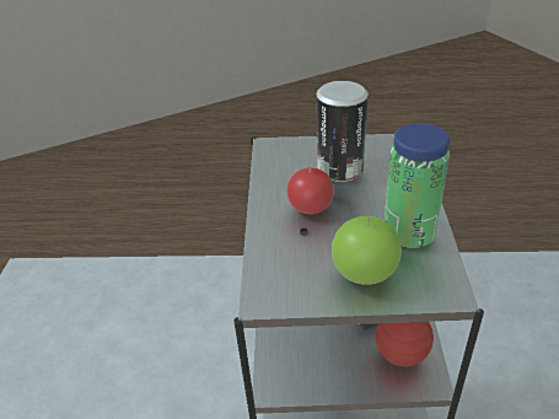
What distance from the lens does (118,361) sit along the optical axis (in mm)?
1388

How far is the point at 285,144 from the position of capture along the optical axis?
0.86 meters

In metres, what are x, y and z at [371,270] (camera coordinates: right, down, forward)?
(0.096, 0.064, 0.576)

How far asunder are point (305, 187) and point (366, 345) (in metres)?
0.24

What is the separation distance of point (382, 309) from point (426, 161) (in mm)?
163

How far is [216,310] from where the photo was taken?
1.50 meters

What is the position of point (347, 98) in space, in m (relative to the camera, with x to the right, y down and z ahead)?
(0.085, -0.138, 0.706)

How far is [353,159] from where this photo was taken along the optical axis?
0.75 meters

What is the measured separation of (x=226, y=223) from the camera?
2939 mm

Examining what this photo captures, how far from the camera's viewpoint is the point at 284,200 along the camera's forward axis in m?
0.75

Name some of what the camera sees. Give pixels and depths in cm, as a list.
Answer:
- can (342,129): 72.1 cm
- jar (417,182): 59.6 cm

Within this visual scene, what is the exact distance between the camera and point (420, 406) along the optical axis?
0.69 m

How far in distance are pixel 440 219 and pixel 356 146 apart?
0.478ft

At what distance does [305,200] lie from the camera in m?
0.69
